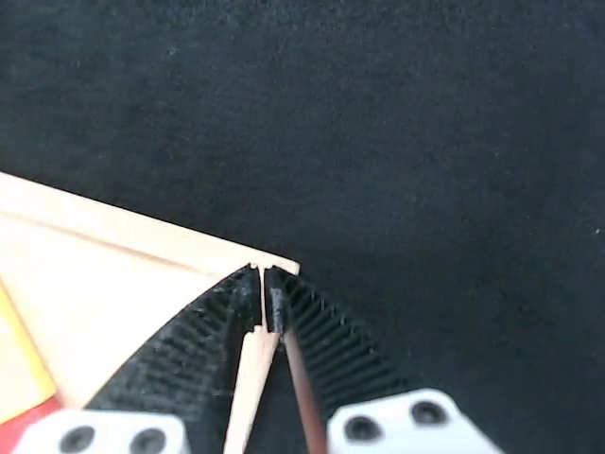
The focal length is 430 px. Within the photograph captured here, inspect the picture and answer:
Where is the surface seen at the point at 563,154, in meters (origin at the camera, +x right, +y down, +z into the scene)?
(0.097, -0.024, 0.157)

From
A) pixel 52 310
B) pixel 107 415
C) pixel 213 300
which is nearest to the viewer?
pixel 107 415

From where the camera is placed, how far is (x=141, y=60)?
0.142 metres

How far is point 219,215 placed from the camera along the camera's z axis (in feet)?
0.469

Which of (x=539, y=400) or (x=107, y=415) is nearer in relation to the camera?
(x=107, y=415)

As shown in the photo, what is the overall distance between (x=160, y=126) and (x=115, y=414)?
94 millimetres

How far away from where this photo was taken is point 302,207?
14.6cm

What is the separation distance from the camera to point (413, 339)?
14.8 cm

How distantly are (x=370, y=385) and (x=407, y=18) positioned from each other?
0.126 m

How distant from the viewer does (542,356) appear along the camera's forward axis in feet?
0.502

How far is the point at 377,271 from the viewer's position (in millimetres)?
148

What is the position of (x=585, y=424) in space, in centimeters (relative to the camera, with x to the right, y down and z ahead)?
(10.4, 7.4, 15.4)

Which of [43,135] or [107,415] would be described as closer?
[107,415]

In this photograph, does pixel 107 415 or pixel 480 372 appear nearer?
pixel 107 415

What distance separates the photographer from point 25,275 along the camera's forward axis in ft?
0.447

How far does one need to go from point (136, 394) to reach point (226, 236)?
0.068 metres

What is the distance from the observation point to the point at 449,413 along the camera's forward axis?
0.077 meters

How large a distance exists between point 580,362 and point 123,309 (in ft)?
0.526

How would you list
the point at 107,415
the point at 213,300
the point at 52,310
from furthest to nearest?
the point at 52,310 > the point at 213,300 > the point at 107,415

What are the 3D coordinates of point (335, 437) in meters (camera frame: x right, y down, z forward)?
(0.006, 0.037, 0.073)

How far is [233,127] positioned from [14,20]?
0.257ft

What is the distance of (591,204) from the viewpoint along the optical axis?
157mm

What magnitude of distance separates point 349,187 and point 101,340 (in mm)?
95
